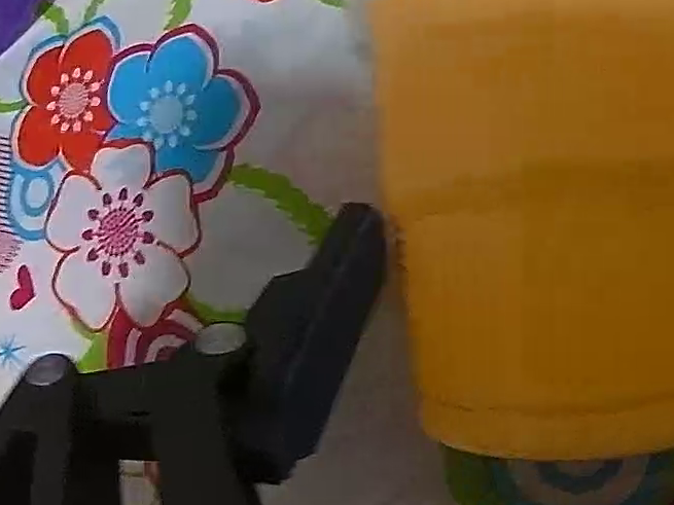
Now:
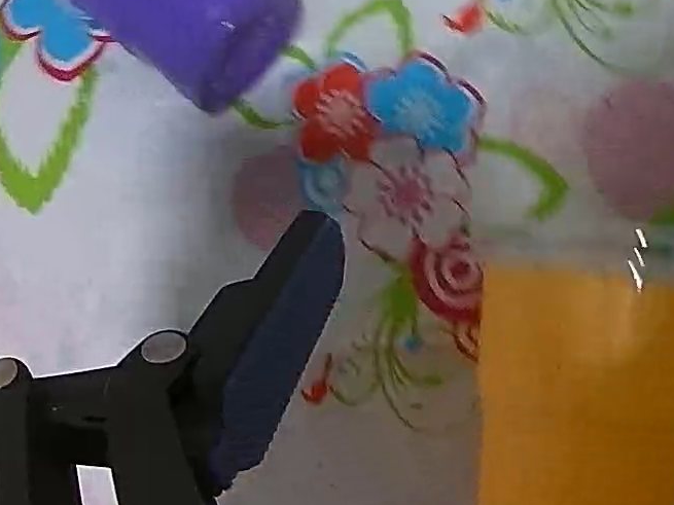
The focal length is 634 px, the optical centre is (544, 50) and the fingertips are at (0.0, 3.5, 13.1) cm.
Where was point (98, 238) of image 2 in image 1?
out of view
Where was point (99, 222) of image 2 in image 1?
out of view
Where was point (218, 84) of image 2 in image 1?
out of view
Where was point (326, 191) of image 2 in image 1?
[31, 209]
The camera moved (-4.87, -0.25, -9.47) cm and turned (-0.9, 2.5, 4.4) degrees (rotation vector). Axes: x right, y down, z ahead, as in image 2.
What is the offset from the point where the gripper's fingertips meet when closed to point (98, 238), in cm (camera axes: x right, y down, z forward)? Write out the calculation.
In image 1: out of view, so can't triangulate
Depth ≈ 17.1 cm
Right of the camera ≈ -15.3 cm
Down from the camera ≈ 6.4 cm
From the fingertips = (right, down, depth) - fingertips = (-15.3, 6.4, 17.1) - (0.0, 3.5, 13.1) = (-15.3, 2.9, 4.0) cm
Would closing now pinch that exact spot? no
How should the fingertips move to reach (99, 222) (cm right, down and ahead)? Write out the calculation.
In image 1: out of view, so can't triangulate
Depth ≈ 17.4 cm
Right of the camera ≈ -15.4 cm
Down from the camera ≈ 6.0 cm
From the fingertips = (right, down, depth) - fingertips = (-15.4, 6.0, 17.4) - (0.0, 3.5, 13.1) = (-15.4, 2.5, 4.3) cm
Would closing now pinch that exact spot? no
